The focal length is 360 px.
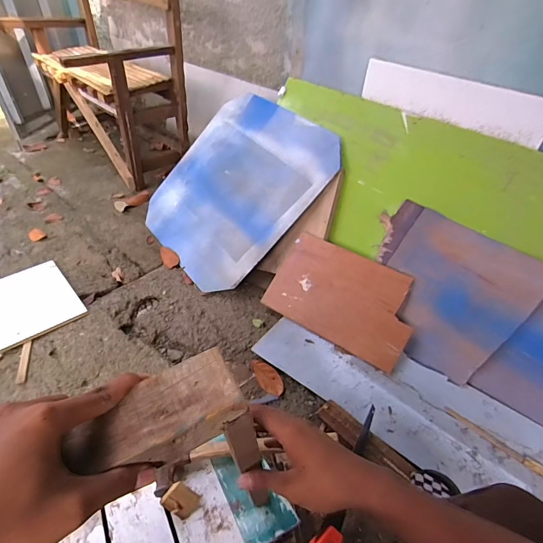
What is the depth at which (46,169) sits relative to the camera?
7.207 ft

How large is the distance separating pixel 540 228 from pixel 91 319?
147.6 cm

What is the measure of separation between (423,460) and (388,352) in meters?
0.31

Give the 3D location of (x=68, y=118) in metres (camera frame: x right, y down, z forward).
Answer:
(-1.355, -1.006, 2.418)

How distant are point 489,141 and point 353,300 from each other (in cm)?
61.1

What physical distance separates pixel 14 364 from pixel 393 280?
1250 millimetres

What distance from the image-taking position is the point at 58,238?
1.65m

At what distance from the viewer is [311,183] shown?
1.34 meters

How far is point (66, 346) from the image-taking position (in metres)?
1.17

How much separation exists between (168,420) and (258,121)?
153.2cm

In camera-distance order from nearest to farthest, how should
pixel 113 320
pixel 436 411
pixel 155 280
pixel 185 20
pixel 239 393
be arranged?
1. pixel 239 393
2. pixel 436 411
3. pixel 113 320
4. pixel 155 280
5. pixel 185 20

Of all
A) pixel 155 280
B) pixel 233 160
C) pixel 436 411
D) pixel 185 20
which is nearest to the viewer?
pixel 436 411

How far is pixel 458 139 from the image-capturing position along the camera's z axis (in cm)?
119.1

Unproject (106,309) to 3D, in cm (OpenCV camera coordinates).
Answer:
(-61.5, 14.4, 130.9)

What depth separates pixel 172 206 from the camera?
5.466 feet

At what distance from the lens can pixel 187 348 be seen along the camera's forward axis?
1.21 metres

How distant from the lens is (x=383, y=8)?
126.1 centimetres

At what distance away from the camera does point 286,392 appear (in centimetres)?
109.4

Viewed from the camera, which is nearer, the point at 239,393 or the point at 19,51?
the point at 239,393

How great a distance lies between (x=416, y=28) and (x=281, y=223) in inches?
29.10

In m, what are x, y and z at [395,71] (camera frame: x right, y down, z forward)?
(0.426, -0.682, 1.316)

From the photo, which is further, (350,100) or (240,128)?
(240,128)

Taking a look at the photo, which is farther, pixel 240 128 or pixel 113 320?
pixel 240 128
